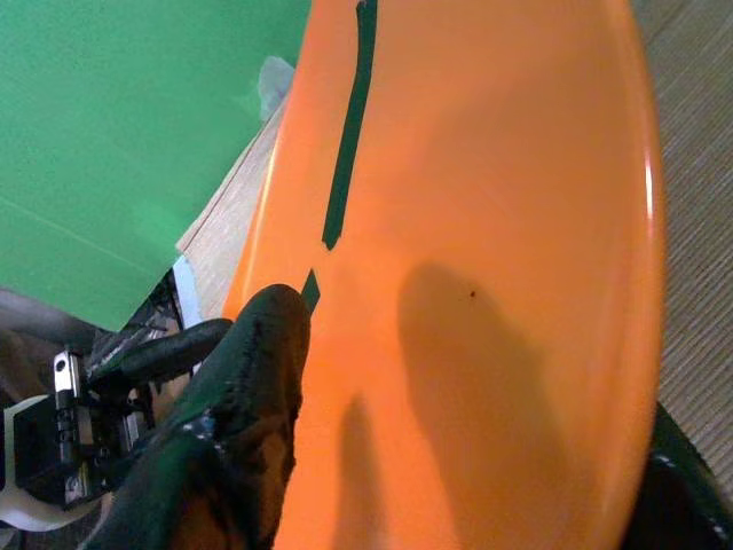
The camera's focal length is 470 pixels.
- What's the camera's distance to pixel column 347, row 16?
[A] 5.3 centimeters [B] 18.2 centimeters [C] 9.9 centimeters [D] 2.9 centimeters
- B
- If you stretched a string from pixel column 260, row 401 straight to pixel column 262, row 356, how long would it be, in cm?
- 0.8 centimeters
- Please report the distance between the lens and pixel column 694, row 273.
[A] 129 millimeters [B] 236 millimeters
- A
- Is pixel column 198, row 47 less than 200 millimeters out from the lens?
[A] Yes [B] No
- B
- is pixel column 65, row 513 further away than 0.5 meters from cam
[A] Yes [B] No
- B
